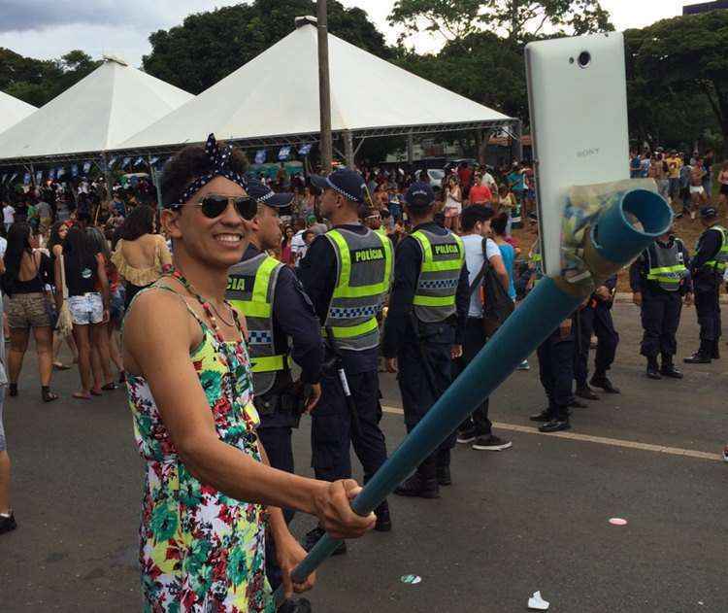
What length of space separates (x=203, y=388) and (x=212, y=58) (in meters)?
45.7

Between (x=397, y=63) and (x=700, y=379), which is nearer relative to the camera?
(x=700, y=379)

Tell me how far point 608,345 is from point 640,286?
1020mm

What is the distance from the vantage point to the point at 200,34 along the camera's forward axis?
1762 inches

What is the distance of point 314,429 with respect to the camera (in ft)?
14.7

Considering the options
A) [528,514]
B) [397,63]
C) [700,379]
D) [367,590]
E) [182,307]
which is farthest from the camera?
[397,63]

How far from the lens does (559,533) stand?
15.1ft

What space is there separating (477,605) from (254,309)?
5.90 feet

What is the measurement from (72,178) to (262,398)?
92.6 feet

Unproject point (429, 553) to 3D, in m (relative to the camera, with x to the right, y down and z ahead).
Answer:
(0.37, 1.38, 4.44)

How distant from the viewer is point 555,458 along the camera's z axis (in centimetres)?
586

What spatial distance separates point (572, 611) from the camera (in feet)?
12.4

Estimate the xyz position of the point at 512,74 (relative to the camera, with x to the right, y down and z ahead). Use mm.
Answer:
(6631, -10392, 35594)

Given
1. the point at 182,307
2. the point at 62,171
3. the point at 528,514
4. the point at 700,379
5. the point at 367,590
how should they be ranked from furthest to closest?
the point at 62,171
the point at 700,379
the point at 528,514
the point at 367,590
the point at 182,307

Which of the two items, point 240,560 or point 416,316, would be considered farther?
point 416,316

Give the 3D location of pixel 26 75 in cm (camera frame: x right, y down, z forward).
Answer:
(-2985, -2044, 7031)

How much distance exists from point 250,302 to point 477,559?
6.32ft

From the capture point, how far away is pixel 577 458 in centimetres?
585

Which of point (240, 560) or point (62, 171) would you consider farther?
point (62, 171)

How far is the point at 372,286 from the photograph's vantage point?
4734mm

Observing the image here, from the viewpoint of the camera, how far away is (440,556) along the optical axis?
4398 millimetres

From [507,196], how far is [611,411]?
12.7 m

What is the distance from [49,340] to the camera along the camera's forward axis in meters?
8.05
